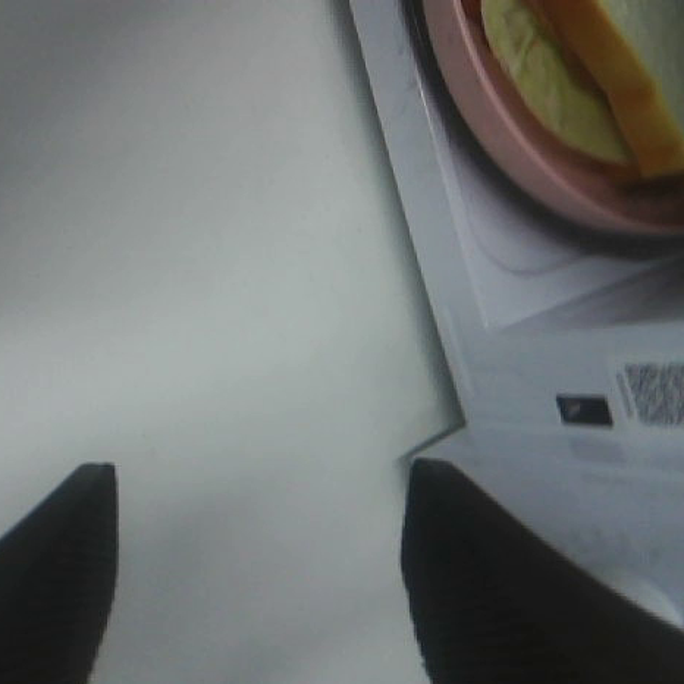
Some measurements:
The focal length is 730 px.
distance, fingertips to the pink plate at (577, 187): 21.6 cm
